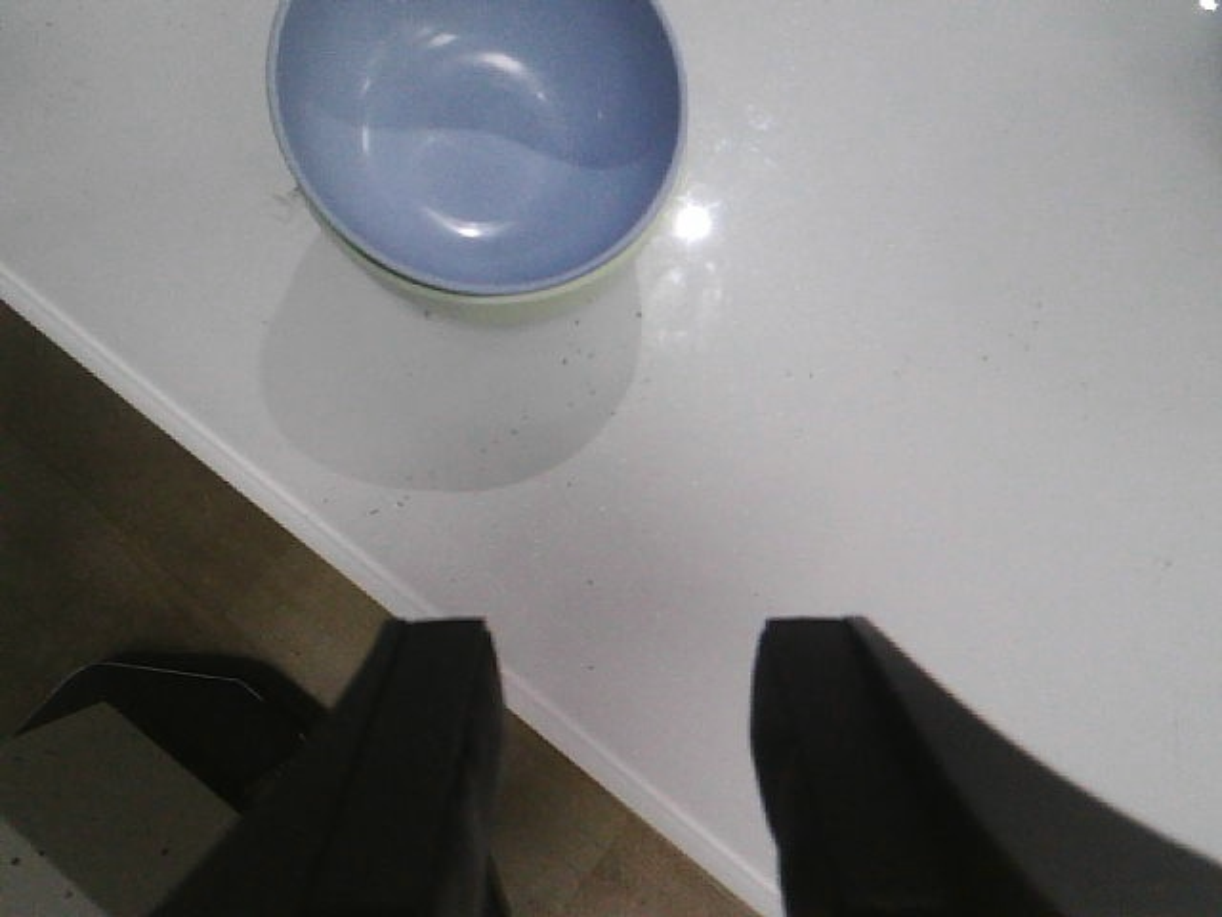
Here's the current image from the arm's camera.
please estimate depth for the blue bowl 36.6 cm
